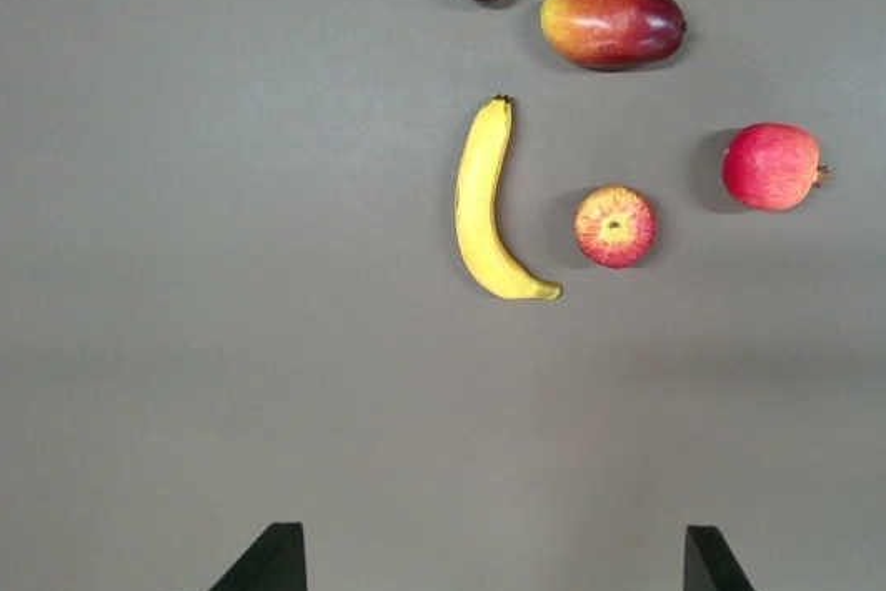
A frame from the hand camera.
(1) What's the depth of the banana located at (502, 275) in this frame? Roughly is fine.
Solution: 60 centimeters
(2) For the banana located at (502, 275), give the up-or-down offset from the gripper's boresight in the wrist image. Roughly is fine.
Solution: 6 centimeters up
